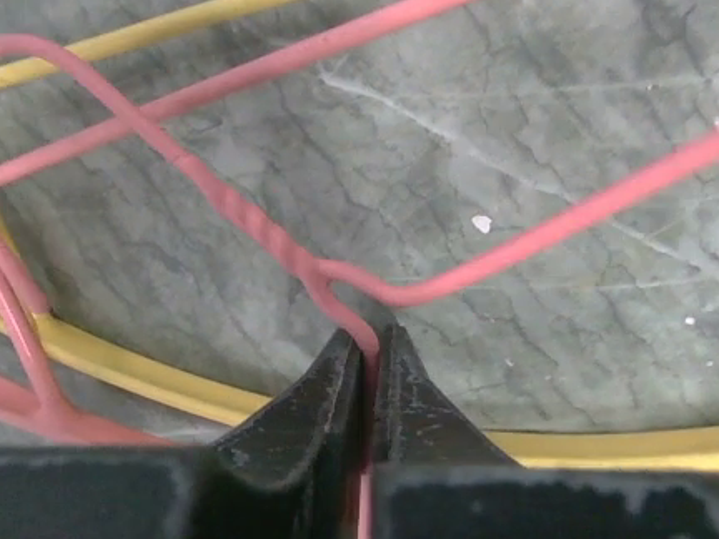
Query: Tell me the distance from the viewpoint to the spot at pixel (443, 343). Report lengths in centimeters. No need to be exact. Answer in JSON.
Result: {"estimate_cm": 15}
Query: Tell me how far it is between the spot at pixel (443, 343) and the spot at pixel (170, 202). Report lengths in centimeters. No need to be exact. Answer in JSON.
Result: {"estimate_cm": 7}
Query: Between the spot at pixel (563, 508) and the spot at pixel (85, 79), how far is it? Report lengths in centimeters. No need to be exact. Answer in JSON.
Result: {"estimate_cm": 15}
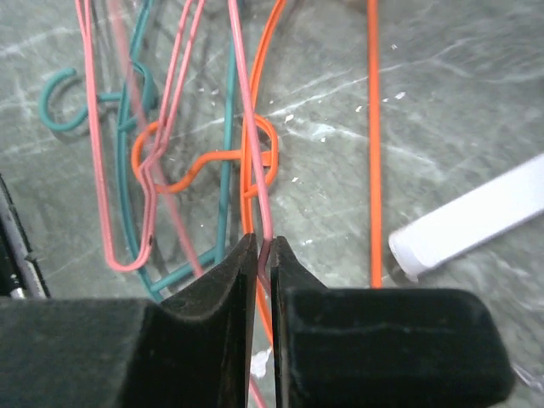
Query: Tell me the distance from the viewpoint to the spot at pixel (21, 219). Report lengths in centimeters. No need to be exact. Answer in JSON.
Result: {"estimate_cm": 30}
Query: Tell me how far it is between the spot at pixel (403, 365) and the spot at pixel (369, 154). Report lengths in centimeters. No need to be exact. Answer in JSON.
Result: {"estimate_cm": 22}
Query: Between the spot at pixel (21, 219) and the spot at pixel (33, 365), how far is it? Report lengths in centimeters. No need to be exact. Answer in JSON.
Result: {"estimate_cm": 34}
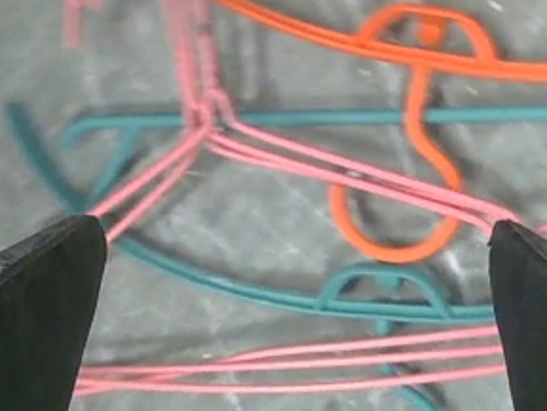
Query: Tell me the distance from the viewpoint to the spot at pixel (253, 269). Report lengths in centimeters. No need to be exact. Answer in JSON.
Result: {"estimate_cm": 38}
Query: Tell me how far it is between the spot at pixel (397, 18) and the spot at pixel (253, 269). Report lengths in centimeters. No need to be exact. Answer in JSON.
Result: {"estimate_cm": 14}
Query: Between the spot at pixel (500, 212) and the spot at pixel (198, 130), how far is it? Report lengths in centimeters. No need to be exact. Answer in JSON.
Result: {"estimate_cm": 14}
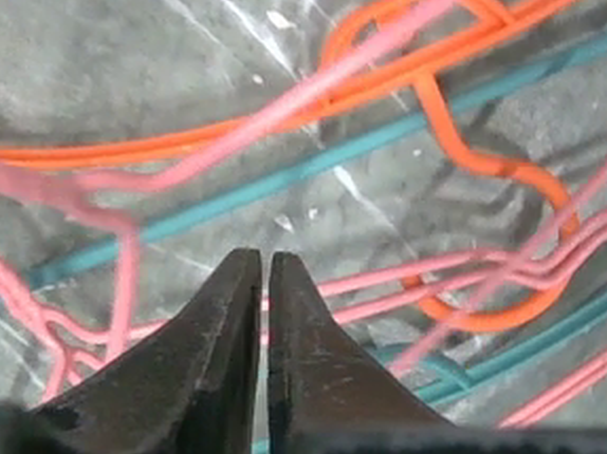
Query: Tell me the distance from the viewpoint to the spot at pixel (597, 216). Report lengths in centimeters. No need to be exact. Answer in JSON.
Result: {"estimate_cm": 26}
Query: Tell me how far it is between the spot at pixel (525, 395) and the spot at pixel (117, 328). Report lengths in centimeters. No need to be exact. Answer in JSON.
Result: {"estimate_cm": 15}
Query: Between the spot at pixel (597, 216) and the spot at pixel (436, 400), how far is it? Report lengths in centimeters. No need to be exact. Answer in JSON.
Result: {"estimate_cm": 8}
